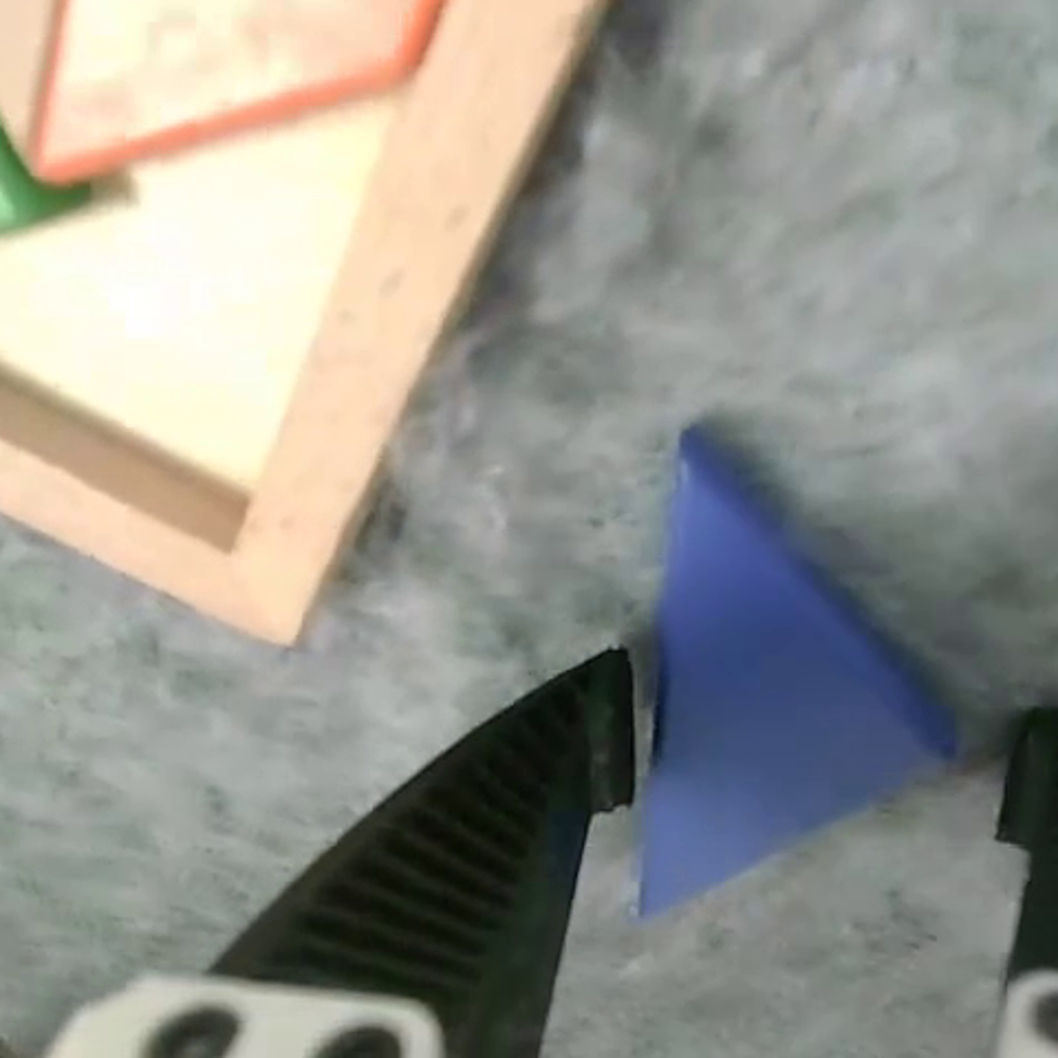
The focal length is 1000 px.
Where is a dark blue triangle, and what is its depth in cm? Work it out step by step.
Pixel: (768, 682)
Edges: (658, 668), (937, 694)
Size in pixels = √((937 − 658)² + (694 − 668)²) = 280 px
True size ≈ 3.4 cm
Depth = focal length × true size ÷ size in pixels = 1000 × 3.4 ÷ 280 = 12.1 cm
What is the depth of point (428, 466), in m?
0.114
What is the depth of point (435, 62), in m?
0.087
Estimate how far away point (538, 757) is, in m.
0.106
